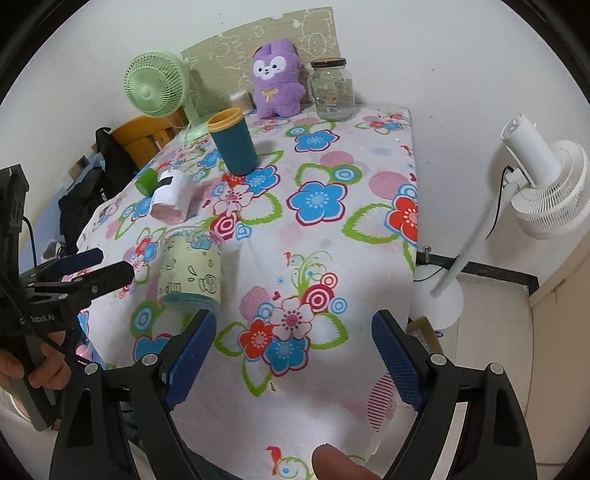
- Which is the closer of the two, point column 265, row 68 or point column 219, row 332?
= point column 219, row 332
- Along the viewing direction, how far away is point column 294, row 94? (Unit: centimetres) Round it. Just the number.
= 45
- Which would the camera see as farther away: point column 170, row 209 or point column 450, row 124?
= point column 450, row 124
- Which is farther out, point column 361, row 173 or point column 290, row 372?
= point column 361, row 173
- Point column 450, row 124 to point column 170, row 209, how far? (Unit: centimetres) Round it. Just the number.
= 67
